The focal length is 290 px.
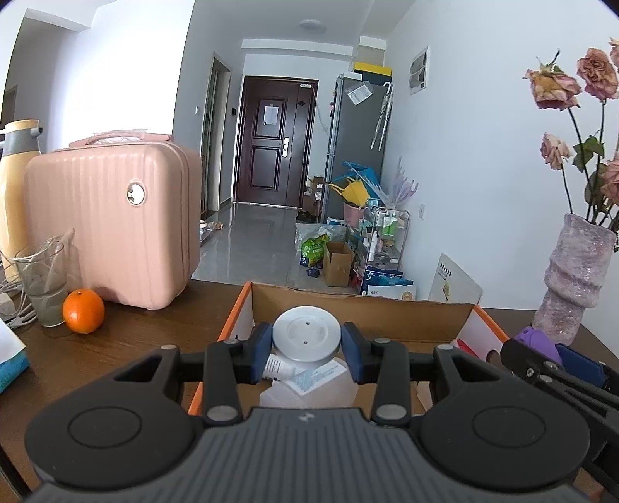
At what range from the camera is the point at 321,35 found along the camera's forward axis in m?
3.11

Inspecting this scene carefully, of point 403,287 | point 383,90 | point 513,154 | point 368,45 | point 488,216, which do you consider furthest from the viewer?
point 368,45

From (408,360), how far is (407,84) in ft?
8.44

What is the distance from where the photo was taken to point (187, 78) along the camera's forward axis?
2198 millimetres

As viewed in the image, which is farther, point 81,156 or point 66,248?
point 66,248

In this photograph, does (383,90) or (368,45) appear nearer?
(383,90)

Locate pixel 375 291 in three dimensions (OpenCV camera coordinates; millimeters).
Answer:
(385, 192, 1618)

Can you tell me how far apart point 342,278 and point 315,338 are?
208.4 cm

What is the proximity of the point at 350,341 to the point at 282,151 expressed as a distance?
15.037 feet

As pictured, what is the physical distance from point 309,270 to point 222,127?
2471 millimetres

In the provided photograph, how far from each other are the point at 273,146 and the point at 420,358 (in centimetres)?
462.5

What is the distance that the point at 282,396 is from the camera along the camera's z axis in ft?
0.67

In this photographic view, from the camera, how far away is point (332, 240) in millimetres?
2604

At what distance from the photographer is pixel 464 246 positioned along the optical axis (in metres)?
1.19

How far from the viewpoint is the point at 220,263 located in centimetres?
244.5

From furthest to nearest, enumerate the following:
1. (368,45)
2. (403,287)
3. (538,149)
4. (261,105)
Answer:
(261,105) > (368,45) > (403,287) > (538,149)

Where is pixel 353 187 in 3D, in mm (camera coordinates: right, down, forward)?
(402, -623, 2505)

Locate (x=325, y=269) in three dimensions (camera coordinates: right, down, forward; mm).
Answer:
(138, 88, 2301)

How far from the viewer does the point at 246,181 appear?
451.2 cm

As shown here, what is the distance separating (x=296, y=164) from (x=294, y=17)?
231.6 cm

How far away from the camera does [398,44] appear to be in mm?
2226

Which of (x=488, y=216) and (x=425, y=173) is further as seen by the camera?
(x=425, y=173)

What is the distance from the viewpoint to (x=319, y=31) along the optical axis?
9.826 feet
